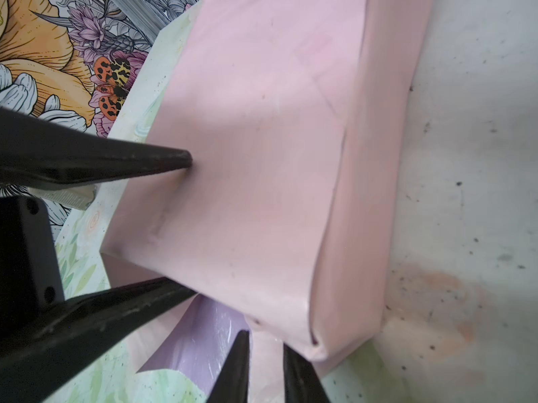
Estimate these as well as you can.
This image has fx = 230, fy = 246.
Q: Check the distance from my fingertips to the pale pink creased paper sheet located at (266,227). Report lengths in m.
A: roughly 0.056 m
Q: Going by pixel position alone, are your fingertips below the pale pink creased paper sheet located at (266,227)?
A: yes
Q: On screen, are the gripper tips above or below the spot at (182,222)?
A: below
